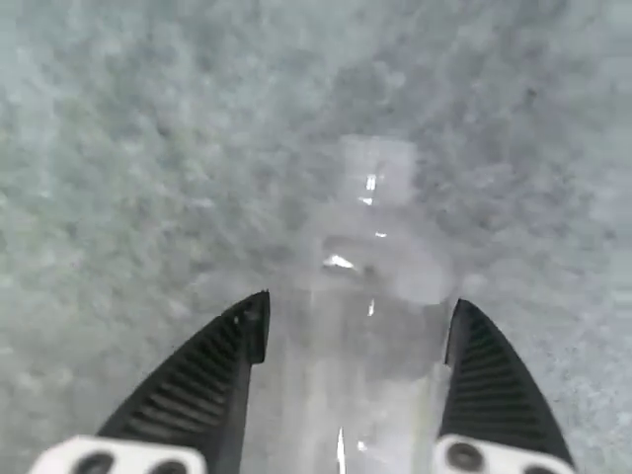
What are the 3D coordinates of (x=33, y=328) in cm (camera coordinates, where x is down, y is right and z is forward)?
(2.7, -8.7, 13.3)

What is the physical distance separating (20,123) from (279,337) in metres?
0.094

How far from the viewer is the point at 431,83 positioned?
0.417 feet

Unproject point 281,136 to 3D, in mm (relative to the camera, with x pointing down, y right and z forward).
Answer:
(-29, -12, 126)

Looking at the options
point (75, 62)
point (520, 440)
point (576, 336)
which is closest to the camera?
point (520, 440)

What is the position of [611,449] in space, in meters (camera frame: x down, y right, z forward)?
(0.085, 0.115, 0.177)

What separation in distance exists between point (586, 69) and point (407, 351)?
0.337 ft

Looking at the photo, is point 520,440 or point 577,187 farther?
point 577,187

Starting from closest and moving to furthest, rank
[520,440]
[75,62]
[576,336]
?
[520,440], [75,62], [576,336]

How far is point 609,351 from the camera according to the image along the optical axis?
16.2 cm

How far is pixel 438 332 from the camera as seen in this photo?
0.151 metres

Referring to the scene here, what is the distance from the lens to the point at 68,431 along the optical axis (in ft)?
0.473

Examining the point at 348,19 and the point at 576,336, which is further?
the point at 576,336

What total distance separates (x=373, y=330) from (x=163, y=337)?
0.220 ft

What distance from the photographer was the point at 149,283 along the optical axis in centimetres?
13.4

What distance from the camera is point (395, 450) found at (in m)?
0.164

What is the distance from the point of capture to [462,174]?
0.136 metres

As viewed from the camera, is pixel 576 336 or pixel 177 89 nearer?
pixel 177 89

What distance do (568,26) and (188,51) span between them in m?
0.107

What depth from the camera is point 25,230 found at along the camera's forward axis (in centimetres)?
12.5

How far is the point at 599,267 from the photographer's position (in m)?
0.151

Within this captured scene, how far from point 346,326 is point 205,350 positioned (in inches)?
2.22
